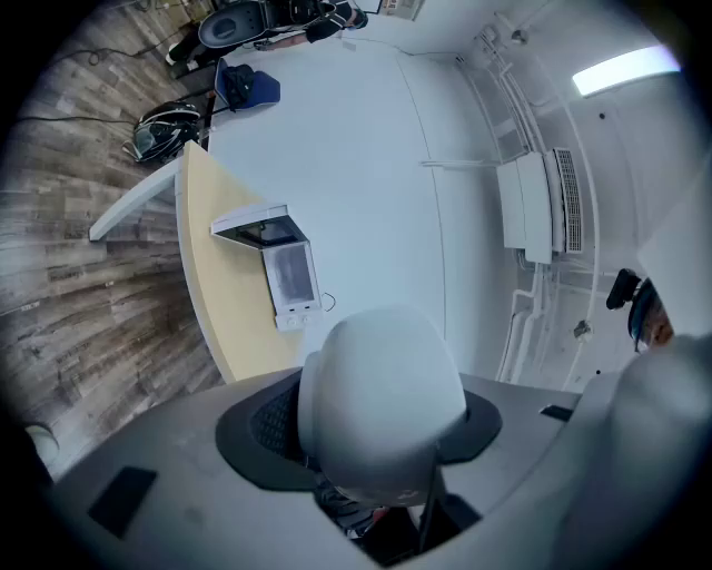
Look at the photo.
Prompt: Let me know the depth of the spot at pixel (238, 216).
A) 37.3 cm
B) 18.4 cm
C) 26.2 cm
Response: A

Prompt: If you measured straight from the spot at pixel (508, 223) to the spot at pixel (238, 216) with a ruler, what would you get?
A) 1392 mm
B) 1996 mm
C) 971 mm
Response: B

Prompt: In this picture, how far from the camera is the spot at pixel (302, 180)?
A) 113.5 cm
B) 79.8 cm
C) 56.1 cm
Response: A

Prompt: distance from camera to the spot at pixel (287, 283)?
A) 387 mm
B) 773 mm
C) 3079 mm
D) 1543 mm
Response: B

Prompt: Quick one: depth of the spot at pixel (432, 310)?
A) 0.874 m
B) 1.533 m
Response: B

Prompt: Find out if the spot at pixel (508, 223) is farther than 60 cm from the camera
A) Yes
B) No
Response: A

